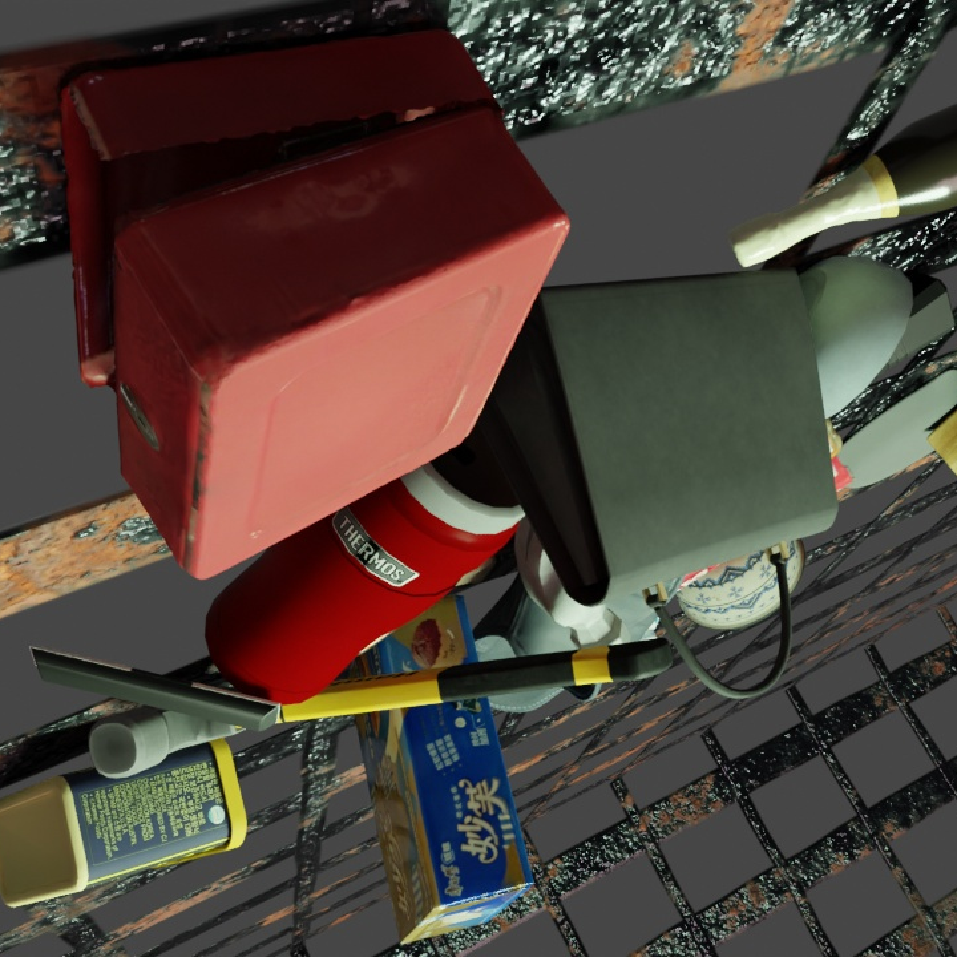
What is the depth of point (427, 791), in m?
0.824
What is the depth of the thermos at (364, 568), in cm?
61.6
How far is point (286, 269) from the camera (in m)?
0.346
